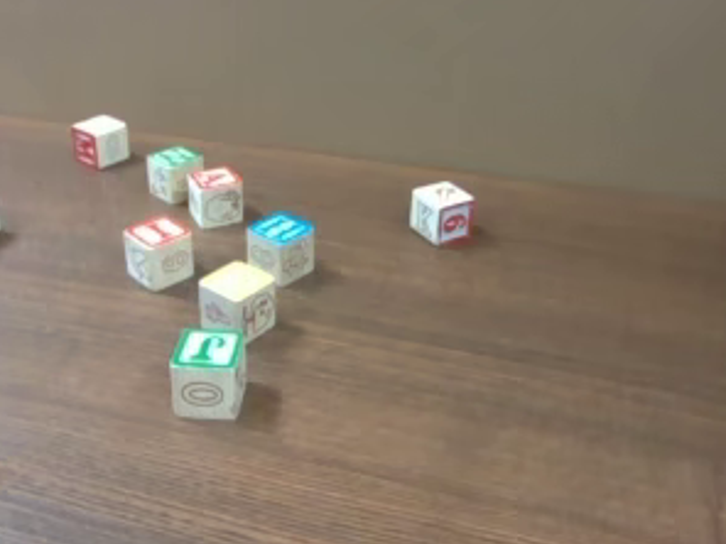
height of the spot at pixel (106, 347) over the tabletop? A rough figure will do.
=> ~0 in
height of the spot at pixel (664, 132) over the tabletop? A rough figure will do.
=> ~2 in
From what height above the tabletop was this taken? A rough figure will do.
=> ~10 in
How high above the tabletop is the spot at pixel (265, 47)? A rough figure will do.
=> ~3 in
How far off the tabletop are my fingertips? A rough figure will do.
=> ~7 in
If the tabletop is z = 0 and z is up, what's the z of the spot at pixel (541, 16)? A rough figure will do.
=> ~5 in
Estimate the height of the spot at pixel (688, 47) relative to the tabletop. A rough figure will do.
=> ~5 in
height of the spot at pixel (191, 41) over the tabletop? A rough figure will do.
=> ~3 in
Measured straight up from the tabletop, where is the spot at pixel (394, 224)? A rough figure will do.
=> ~0 in
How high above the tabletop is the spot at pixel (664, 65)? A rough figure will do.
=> ~4 in
